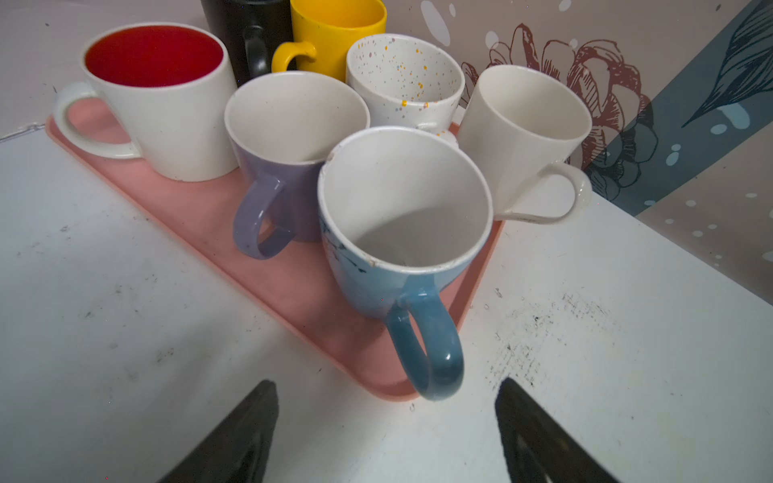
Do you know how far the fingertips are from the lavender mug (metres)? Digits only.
0.112
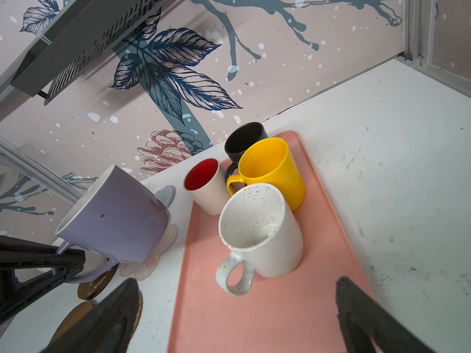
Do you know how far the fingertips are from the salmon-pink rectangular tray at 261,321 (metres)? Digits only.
0.198
